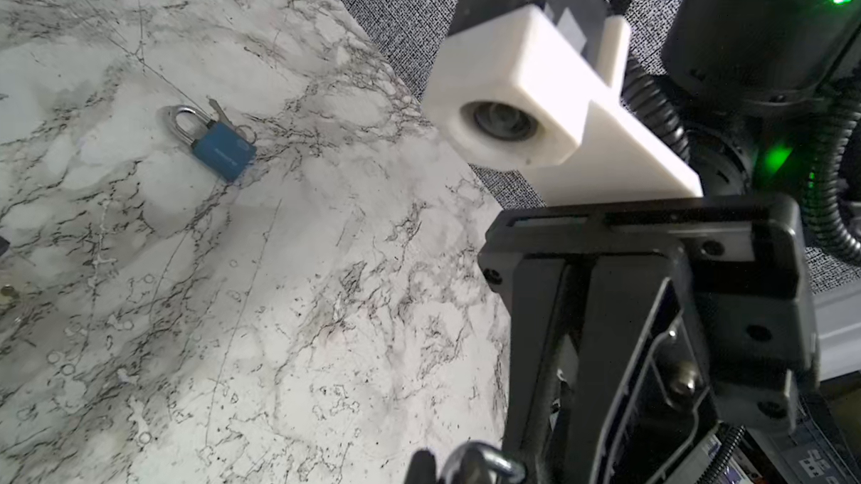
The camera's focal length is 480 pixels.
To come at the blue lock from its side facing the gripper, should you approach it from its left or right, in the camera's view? right
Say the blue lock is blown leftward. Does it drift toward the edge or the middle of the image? the edge
